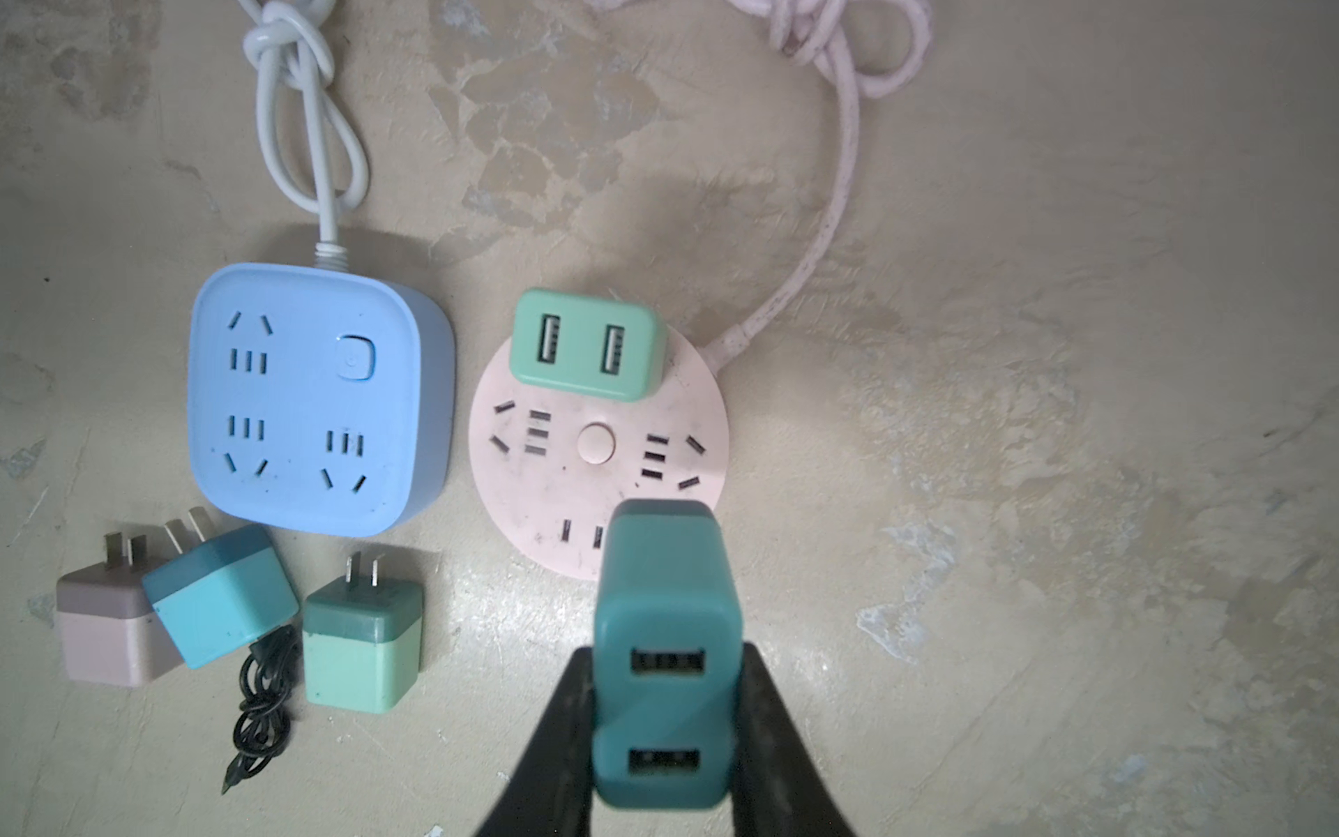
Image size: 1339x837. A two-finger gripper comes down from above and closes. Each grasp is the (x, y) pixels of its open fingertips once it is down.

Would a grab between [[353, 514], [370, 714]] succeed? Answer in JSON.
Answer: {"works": false, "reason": "blocked"}

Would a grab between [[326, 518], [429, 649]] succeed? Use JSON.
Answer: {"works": false, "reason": "slips"}

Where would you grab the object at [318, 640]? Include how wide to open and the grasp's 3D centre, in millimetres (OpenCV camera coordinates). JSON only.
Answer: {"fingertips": [[303, 582], [454, 587]], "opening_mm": 73, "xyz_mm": [-129, 73, 214]}

